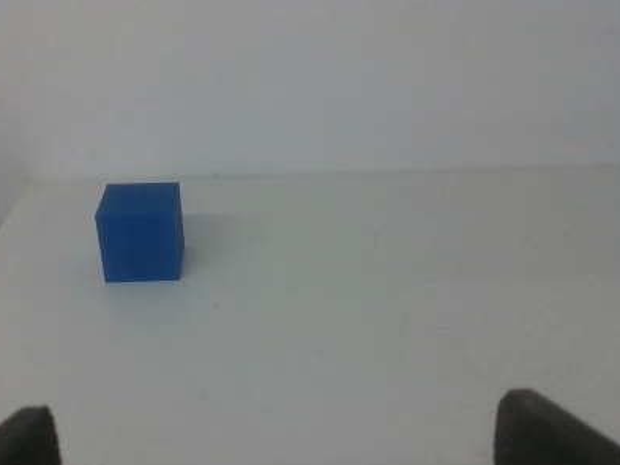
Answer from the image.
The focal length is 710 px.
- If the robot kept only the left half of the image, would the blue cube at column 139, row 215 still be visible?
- Yes
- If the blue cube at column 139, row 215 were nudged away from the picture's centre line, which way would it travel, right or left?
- Left
